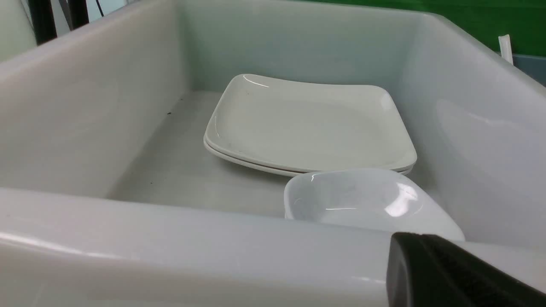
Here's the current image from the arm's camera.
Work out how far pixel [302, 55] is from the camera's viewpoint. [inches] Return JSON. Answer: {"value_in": 22.9}
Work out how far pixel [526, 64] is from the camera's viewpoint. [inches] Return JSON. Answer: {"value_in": 24.1}
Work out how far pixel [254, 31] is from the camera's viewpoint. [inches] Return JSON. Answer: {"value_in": 22.3}
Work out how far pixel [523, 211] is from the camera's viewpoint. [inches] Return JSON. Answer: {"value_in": 10.9}
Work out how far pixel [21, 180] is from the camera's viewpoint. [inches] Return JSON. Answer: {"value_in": 10.6}
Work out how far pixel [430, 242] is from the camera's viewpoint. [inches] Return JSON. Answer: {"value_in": 4.2}
